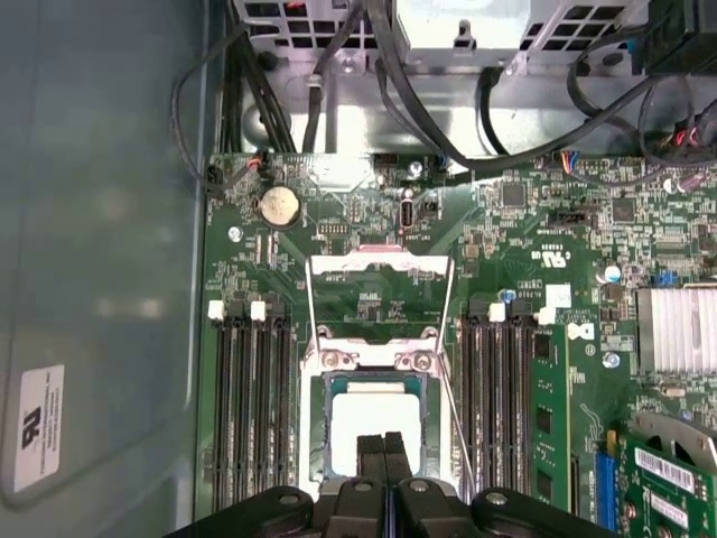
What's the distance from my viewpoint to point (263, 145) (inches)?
roughly 10.0 inches
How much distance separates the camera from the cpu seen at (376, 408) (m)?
roughly 0.218 meters
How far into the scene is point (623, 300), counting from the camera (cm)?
roughly 22.9 centimeters
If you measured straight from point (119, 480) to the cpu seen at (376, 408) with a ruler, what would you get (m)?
roughly 0.113 meters
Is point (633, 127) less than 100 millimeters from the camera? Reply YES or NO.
NO
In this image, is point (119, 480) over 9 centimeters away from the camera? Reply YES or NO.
YES
